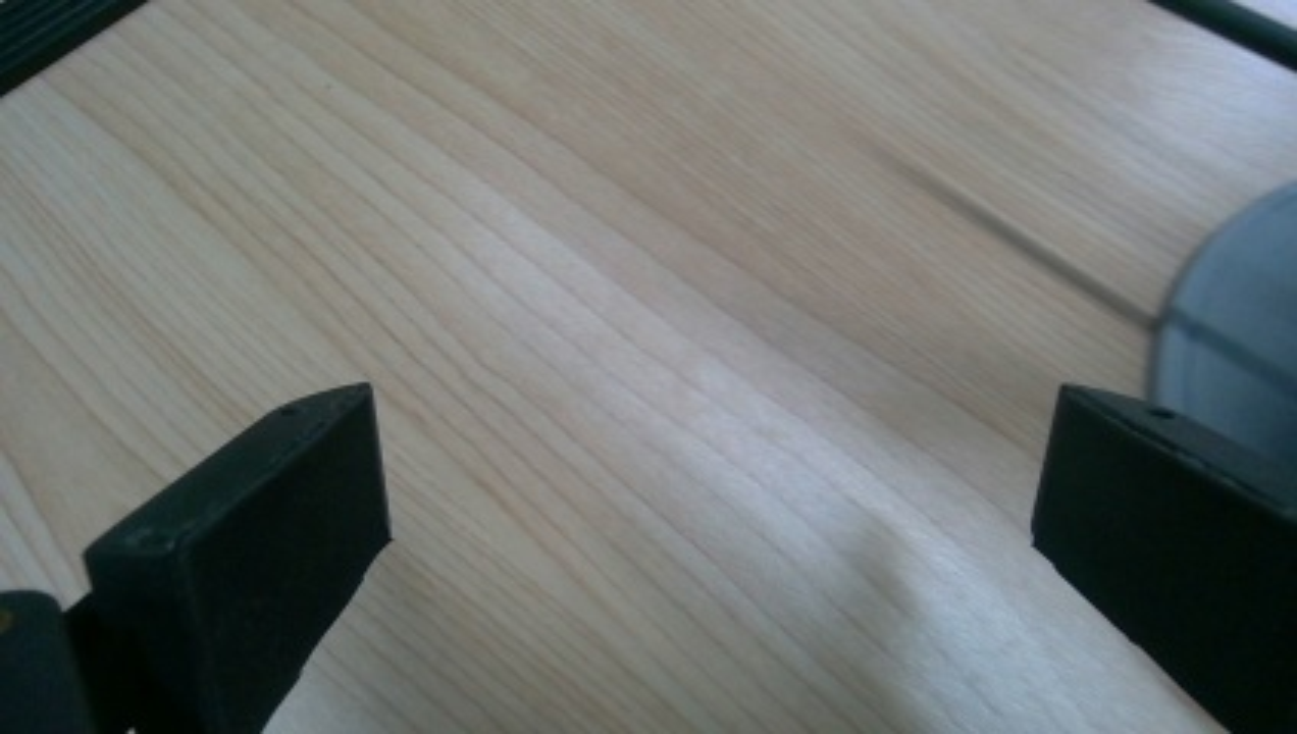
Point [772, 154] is 0.0 cm above the tabletop.
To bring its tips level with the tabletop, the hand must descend 2.9 cm.
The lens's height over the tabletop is 13.7 cm.
